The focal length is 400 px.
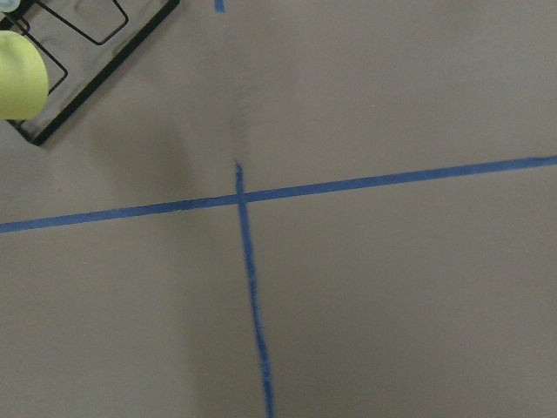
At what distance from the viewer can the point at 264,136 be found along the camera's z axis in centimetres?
42.3

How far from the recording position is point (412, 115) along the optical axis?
0.413 m

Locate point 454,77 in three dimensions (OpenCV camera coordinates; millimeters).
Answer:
(180, -137, 414)

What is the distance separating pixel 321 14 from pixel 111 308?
380 millimetres

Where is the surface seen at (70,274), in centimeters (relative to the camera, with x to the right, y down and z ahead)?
(-21.9, 6.6, 42.3)

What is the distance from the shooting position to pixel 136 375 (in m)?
0.407

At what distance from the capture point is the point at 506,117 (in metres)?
0.405

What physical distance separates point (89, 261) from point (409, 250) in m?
0.328

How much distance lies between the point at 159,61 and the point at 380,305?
346 mm

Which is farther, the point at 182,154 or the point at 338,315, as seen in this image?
the point at 182,154

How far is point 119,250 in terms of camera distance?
1.385 feet

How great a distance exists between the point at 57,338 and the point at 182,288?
0.141 m

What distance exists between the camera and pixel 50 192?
435 mm

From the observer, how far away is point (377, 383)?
15.28 inches

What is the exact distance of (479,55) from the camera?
0.414m

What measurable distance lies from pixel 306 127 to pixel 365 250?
0.457ft

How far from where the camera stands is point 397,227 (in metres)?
0.402

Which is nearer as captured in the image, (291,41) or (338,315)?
(338,315)

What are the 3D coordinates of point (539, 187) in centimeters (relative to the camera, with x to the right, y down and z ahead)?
(25.5, -2.3, 39.6)

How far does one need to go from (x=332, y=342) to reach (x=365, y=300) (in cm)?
5.3

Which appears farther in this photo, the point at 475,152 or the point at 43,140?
the point at 43,140
